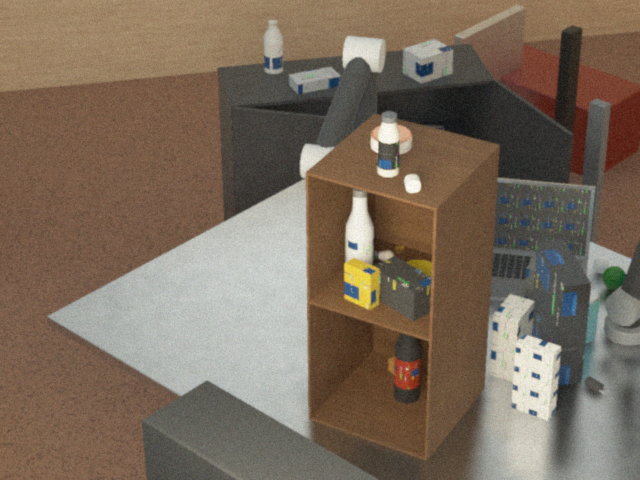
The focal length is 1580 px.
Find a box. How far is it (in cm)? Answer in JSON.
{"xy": [561, 306], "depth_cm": 352.4}
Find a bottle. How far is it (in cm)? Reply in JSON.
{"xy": [407, 369], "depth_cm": 352.2}
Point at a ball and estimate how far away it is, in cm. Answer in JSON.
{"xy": [613, 277], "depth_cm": 393.8}
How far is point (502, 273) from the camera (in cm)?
402.1
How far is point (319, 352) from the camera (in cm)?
348.0
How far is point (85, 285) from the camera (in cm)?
567.9
